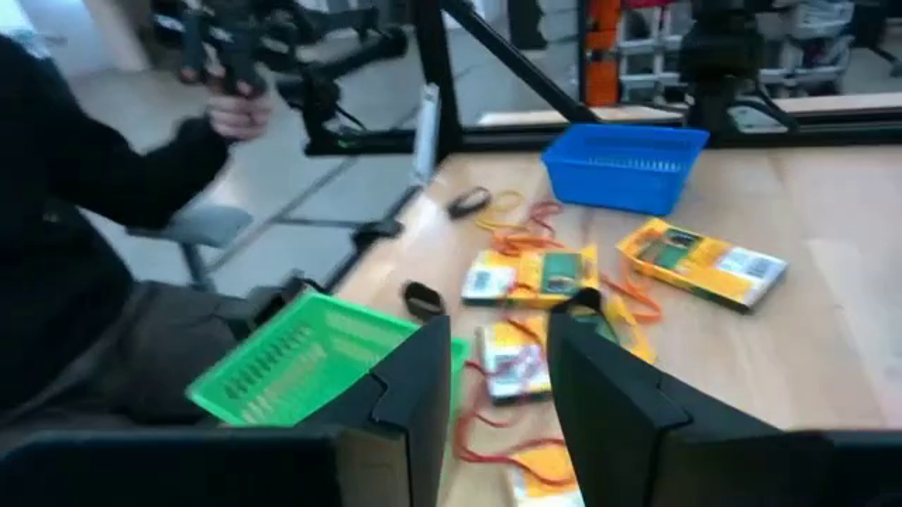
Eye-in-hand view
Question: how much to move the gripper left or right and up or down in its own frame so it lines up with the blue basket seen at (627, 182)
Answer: Right by 0.169 m, down by 0.038 m

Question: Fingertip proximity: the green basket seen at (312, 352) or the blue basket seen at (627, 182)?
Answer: The green basket

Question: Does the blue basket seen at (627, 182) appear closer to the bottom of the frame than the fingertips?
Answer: No

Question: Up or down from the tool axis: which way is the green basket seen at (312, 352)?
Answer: Down

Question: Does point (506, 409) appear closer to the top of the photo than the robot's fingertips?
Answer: No

